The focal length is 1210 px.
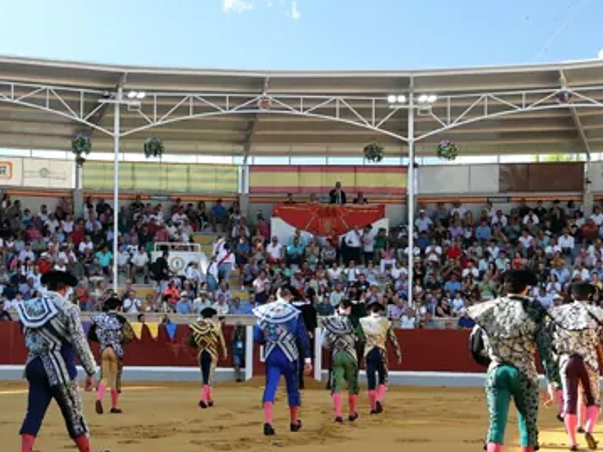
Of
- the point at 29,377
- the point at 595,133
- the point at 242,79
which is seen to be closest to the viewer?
the point at 29,377

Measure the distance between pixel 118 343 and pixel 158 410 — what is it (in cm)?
137

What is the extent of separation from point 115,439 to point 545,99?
23.9m

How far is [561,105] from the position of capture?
33086 mm

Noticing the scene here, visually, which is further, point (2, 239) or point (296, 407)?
point (2, 239)

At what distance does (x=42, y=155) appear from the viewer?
38.3 metres

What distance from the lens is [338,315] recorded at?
1567 centimetres

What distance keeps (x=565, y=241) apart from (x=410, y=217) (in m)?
6.62

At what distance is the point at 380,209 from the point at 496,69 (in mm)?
6610

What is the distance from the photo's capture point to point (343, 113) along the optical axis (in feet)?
123

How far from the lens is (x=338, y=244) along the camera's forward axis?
37.6m

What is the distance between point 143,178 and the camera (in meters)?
39.1

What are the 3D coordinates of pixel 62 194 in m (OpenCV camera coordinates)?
(-7.67, -1.03, 38.43)

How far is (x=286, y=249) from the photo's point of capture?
36951 mm

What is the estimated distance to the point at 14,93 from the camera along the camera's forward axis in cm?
3228

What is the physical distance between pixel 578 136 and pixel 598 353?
27556 millimetres

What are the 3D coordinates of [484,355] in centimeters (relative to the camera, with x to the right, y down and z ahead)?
(144, 104, 1012)

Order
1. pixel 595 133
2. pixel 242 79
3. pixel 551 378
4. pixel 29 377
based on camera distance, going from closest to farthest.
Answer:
pixel 29 377 → pixel 551 378 → pixel 242 79 → pixel 595 133

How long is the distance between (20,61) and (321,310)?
1561 centimetres

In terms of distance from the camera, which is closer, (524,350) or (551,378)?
(524,350)

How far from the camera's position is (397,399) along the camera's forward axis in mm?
22547

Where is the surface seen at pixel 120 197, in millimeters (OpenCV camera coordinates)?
(-5936, -941, 39379)
